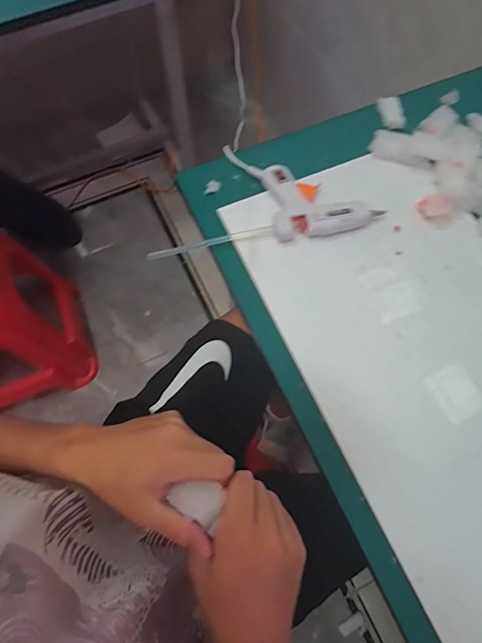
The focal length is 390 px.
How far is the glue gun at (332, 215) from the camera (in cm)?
50.0
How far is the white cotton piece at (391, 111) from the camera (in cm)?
57.3
